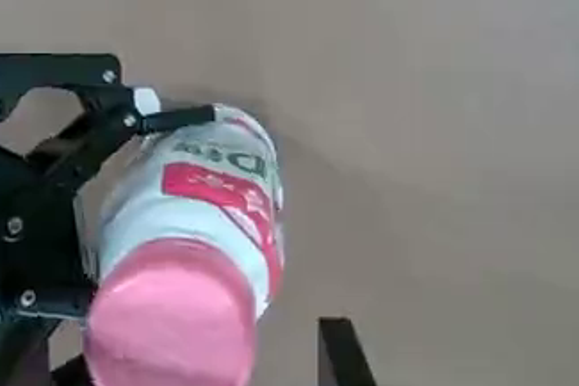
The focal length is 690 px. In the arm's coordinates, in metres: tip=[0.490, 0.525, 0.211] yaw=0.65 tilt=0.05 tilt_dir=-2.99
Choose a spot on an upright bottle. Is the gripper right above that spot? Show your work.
Upright bottle: at (189, 239)
Going straight down, the gripper lands at: (187, 340)
Offset right in the picture ≈ -0.002 m
Offset up in the picture ≈ 0.018 m
Picture right, in the arm's axes = (cos(yaw), sin(yaw)) = (cos(0.65), sin(0.65)) = (0.796, 0.605)
Picture up, in the arm's axes = (-sin(yaw), cos(yaw)) = (-0.605, 0.796)
Move = offset right × picture right + offset up × picture up = -0.002 × (0.796, 0.605) + 0.018 × (-0.605, 0.796) = (-0.012, 0.013) m
Target = tip + move = (0.490, 0.525) + (-0.012, 0.013) = (0.478, 0.538) m
Distance to move = √((-0.012)² + 0.013²) = 0.018 m
Lined up (within 0.02 m)? 0.018 < 0.02, so yes
